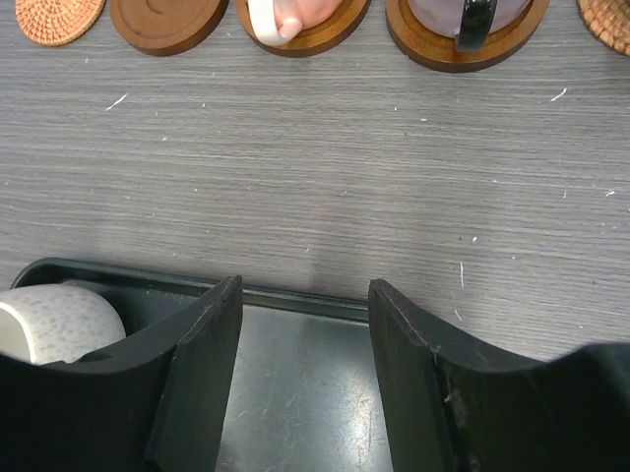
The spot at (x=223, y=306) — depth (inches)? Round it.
5 inches
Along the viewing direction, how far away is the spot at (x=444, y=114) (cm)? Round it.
27 centimeters
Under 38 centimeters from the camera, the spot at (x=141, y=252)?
Yes
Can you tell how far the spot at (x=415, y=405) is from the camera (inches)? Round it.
3 inches
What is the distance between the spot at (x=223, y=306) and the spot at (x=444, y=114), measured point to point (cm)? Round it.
22 centimeters
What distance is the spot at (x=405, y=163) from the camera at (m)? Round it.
0.27 meters
